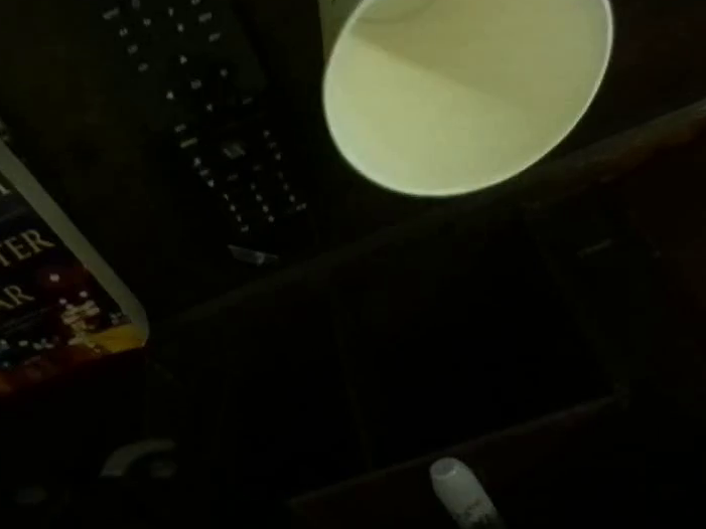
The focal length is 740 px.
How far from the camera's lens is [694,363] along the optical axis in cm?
32.6

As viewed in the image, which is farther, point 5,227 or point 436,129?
point 5,227

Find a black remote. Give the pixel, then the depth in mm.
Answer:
[210, 108], 318 mm

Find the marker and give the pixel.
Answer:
(464, 497)

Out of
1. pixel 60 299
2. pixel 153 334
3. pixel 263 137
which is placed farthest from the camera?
pixel 153 334

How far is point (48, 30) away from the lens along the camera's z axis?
1.014ft

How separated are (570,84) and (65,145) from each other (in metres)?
0.229

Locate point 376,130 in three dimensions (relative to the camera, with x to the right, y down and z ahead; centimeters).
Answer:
(0.8, -4.7, 26.3)

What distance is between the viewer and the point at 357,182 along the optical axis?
0.393 meters

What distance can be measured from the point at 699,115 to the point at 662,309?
0.392 feet

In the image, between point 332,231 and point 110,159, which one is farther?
point 332,231

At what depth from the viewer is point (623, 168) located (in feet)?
1.350

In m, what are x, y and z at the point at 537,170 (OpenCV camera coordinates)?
(0.098, -0.050, 0.409)

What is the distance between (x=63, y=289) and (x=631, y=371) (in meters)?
0.277

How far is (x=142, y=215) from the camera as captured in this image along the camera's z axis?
0.384m

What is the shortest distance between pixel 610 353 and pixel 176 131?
8.56 inches

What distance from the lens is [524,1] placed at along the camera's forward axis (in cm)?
25.4

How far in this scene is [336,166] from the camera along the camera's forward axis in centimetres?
38.3

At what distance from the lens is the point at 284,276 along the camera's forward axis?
0.426 meters
